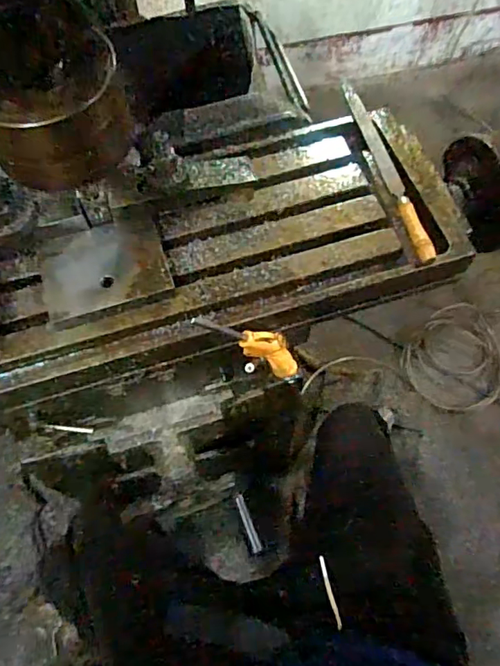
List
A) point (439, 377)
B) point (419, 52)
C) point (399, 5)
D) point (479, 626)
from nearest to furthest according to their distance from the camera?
point (479, 626)
point (439, 377)
point (399, 5)
point (419, 52)

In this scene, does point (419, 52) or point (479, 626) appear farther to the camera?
point (419, 52)

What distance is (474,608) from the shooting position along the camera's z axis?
1167 millimetres

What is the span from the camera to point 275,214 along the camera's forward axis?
596 mm

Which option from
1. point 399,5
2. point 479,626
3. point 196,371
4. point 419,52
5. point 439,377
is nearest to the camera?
point 196,371

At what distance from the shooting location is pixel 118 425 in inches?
25.94

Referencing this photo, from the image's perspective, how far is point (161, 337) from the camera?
0.524 meters

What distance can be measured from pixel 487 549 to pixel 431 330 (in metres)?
0.573

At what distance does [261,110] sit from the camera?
63.3cm

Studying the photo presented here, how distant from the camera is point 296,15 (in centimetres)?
166.3

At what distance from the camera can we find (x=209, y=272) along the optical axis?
557mm

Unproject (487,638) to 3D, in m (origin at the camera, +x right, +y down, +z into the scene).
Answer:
(0.528, 0.680, 1.138)

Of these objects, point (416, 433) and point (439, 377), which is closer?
point (416, 433)

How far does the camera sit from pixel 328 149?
63.8 centimetres

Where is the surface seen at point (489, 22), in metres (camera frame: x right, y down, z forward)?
(0.889, -1.153, 1.899)

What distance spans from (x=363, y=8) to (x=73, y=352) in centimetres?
173.1

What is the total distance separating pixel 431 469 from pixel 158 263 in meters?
0.988

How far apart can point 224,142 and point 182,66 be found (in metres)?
0.218

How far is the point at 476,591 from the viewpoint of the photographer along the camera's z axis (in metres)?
1.168

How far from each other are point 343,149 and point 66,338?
1.321ft

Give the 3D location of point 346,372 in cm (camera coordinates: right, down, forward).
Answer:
(24.3, 10.0, 128.6)

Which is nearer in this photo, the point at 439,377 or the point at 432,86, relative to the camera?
the point at 439,377

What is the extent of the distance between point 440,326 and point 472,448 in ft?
1.151
